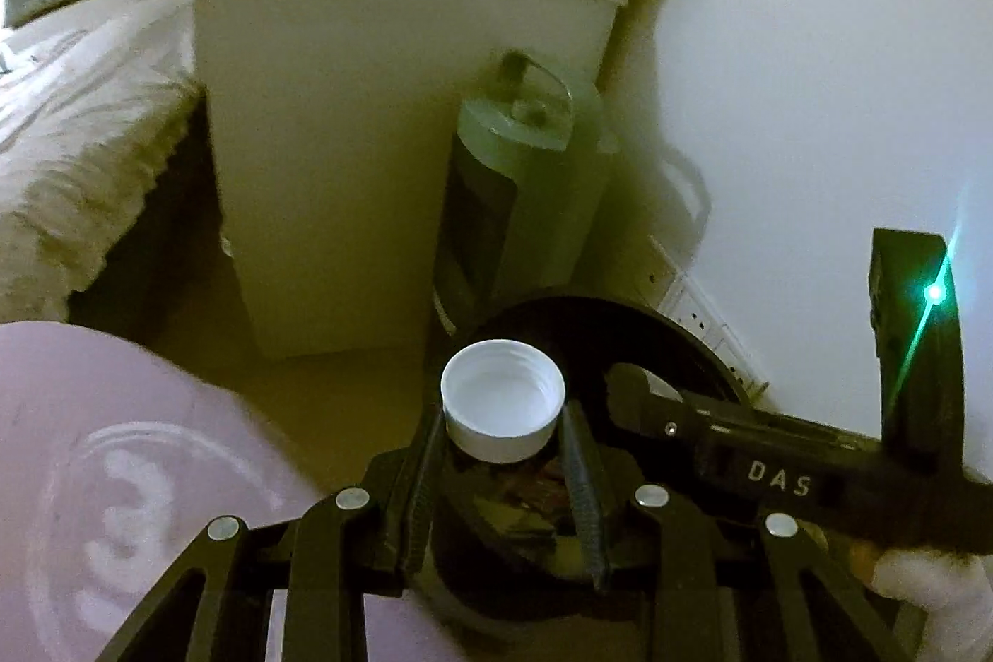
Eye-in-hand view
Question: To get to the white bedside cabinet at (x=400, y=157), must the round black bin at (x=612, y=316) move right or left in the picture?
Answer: Left.

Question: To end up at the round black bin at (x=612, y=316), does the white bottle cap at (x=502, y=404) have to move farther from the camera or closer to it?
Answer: Farther.

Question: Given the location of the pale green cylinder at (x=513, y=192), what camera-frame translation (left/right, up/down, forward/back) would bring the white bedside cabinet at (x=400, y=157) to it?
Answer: Right: 15.9 cm, down: 9.3 cm, back: 12.9 cm.

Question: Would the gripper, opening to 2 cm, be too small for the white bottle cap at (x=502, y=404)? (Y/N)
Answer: Y.

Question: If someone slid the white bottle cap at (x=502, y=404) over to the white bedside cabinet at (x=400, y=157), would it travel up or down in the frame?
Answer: Up.

